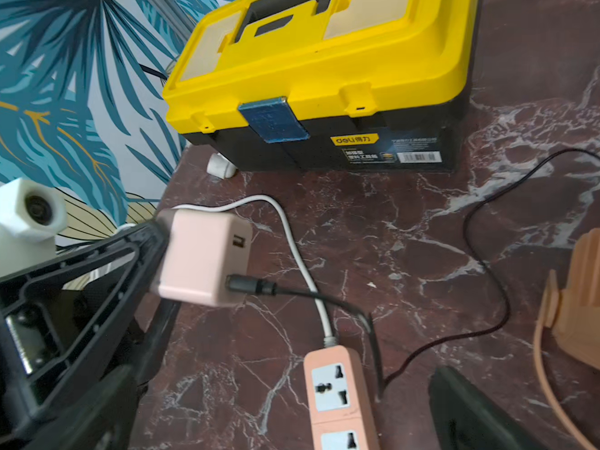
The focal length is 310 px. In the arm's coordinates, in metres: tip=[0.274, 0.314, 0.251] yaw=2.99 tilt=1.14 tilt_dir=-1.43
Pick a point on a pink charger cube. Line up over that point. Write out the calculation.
Pink charger cube: at (203, 265)
Going straight down, the gripper lands at: (431, 412)
Offset right in the image: about -0.042 m
Offset up in the image: about 0.045 m
Image right, in the arm's axes = (cos(yaw), sin(yaw)) = (cos(2.99), sin(2.99)) = (-0.989, 0.151)
Image up, in the arm's axes = (-sin(yaw), cos(yaw)) = (-0.151, -0.989)
Move = offset right * image right + offset up * image up = -0.042 * (-0.989, 0.151) + 0.045 * (-0.151, -0.989) = (0.035, -0.051) m
Goal = tip + move = (0.274, 0.314) + (0.035, -0.051) = (0.309, 0.263) m
Length of the move = sqrt(0.035^2 + (-0.051)^2) = 0.062 m
Lined up before the move (within 0.02 m)? 0.062 >= 0.02, so no
